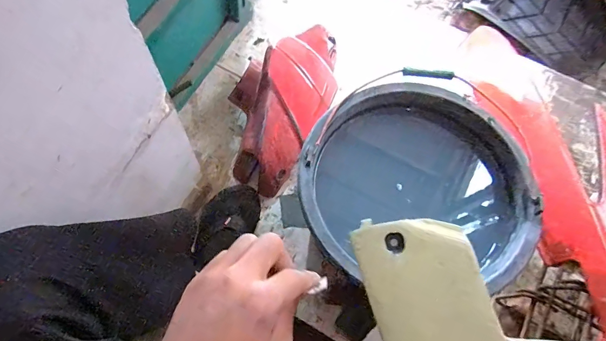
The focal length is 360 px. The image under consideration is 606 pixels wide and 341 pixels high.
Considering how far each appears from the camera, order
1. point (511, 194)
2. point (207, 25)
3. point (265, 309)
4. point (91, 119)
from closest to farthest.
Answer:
point (265, 309) → point (91, 119) → point (511, 194) → point (207, 25)

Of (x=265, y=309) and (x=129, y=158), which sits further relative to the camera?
(x=129, y=158)

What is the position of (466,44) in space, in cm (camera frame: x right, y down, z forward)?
(37.3, -29.2, 91.2)

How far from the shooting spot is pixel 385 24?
951 mm

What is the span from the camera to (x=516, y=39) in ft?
3.290

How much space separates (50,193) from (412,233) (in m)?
0.299

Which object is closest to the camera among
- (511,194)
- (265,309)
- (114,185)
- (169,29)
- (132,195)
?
(265,309)

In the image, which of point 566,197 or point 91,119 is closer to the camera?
point 91,119

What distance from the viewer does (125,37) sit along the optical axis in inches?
12.01

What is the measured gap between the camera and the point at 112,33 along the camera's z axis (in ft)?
0.942

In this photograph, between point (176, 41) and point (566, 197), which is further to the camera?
point (176, 41)

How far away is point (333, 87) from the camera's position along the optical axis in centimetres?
76.8

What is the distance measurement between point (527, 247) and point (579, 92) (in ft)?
1.879

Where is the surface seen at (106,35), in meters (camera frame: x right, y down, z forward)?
(-0.164, -0.111, 0.281)

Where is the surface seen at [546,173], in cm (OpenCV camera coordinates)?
(35.6, 0.6, 58.6)

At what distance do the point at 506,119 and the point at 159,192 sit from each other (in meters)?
0.507

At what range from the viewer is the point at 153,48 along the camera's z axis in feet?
1.959

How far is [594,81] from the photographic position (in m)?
0.984

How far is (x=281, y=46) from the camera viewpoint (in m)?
0.648

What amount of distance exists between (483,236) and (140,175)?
480mm

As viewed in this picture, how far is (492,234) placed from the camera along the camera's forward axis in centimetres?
54.0

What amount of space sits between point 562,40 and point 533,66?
16.9cm

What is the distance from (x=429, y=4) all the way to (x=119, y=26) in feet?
3.220
